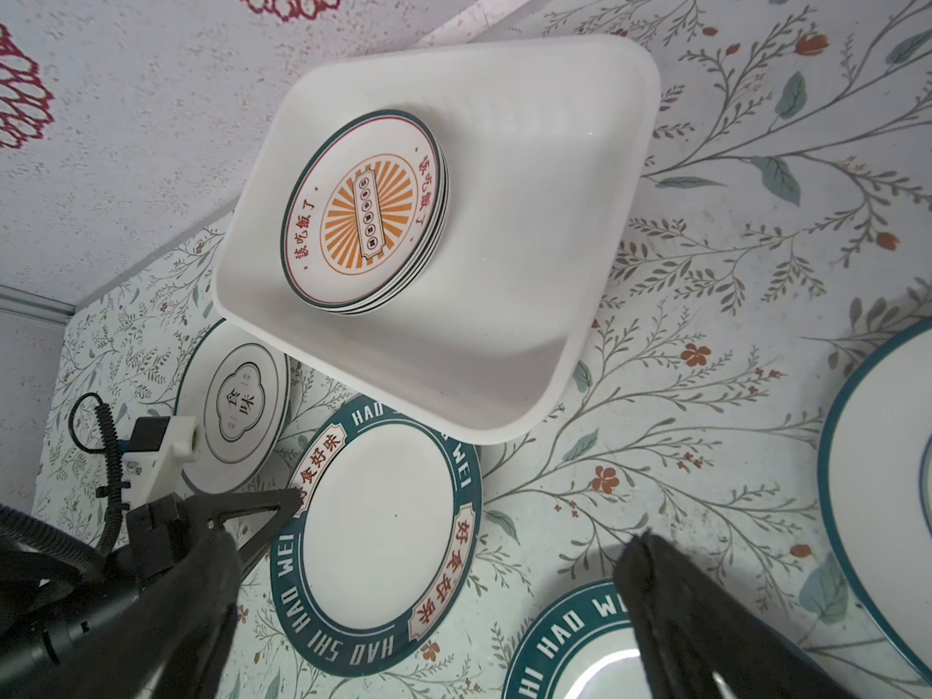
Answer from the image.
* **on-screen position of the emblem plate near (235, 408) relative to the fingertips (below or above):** above
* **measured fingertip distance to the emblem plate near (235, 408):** 408 mm
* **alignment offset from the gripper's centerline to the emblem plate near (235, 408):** 223 mm to the left and 177 mm down
